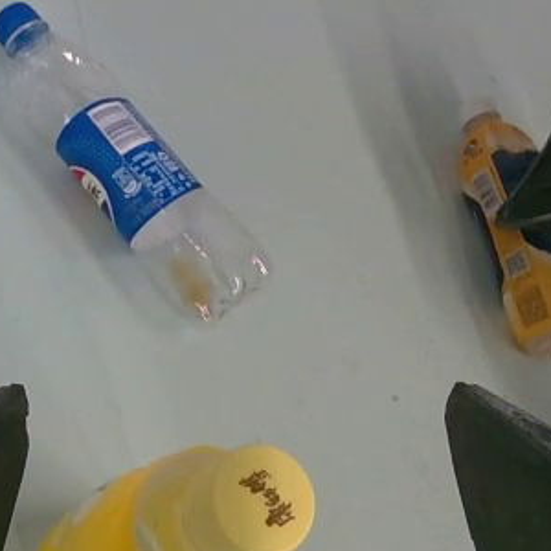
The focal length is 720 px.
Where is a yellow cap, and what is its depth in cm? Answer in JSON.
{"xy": [252, 504], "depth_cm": 17.9}
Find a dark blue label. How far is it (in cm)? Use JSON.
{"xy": [111, 146], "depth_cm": 41.2}
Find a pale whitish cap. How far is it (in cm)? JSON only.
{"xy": [472, 105], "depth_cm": 63.5}
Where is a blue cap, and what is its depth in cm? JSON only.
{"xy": [15, 13], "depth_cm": 44.3}
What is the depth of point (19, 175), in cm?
44.4
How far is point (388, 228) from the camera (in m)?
0.538
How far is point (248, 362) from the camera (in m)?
0.448
